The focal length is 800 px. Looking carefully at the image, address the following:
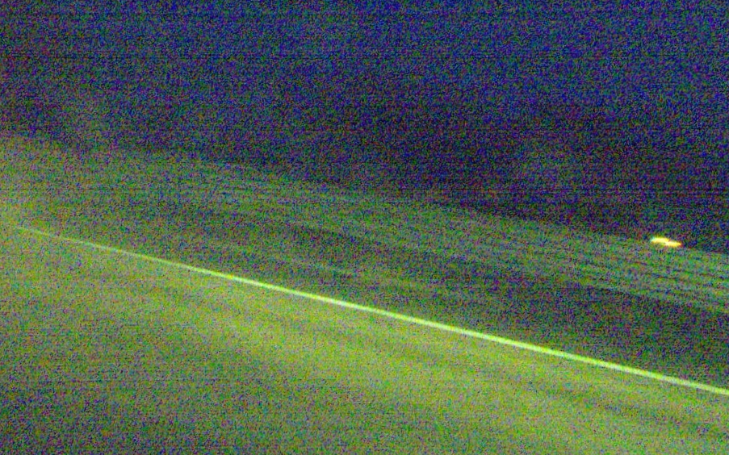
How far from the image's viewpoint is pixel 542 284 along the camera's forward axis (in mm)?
12803

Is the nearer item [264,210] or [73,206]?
[264,210]

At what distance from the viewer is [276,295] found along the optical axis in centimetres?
997

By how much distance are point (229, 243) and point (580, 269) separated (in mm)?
5881

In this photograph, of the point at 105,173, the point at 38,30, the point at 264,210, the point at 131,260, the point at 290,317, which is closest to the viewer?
the point at 290,317

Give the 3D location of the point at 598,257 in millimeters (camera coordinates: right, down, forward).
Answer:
(3256, 393, 11605)

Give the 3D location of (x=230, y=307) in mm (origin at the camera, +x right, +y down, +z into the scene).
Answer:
(-1479, 847, 8711)

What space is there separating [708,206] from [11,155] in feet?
44.9

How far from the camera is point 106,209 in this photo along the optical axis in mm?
15681

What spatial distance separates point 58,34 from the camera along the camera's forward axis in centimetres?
4353

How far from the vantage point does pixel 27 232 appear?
12190 mm

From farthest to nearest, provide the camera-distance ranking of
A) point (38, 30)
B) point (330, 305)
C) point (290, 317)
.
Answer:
1. point (38, 30)
2. point (330, 305)
3. point (290, 317)

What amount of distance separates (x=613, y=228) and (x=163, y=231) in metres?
7.87

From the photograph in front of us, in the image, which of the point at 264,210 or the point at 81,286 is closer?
the point at 81,286

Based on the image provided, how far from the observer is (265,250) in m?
13.8

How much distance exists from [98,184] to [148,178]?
4.58ft

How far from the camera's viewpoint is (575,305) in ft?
39.6

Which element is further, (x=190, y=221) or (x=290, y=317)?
(x=190, y=221)

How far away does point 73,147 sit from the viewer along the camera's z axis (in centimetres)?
1798

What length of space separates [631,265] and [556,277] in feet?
3.37

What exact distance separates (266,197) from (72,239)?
135 inches

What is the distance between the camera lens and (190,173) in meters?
14.8

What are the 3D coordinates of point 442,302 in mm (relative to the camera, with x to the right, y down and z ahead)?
(1147, 1073, 12267)
